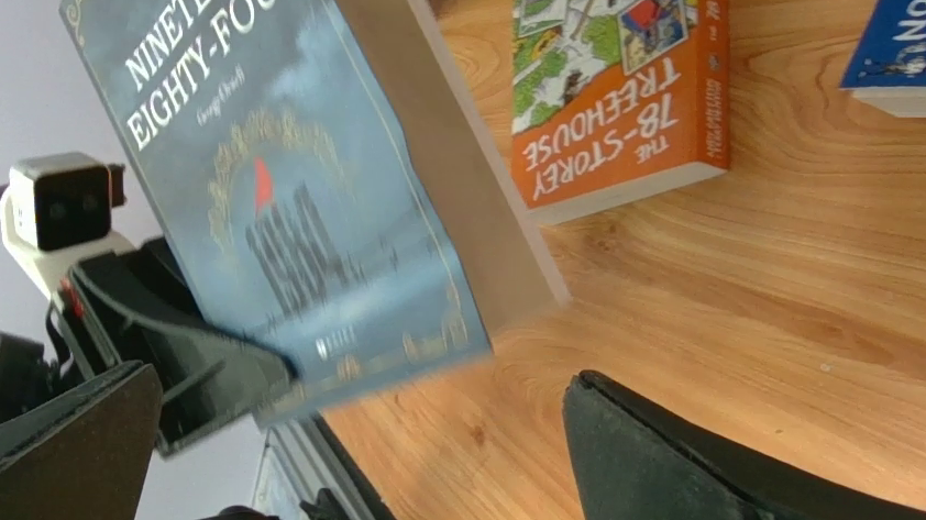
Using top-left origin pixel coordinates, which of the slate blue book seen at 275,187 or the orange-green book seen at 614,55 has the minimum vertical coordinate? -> the orange-green book
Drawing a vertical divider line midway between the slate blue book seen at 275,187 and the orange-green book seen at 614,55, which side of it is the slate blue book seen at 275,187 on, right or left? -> left
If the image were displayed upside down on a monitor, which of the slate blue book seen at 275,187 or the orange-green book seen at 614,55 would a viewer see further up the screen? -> the slate blue book
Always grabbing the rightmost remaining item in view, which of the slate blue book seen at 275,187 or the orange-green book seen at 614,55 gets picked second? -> the slate blue book
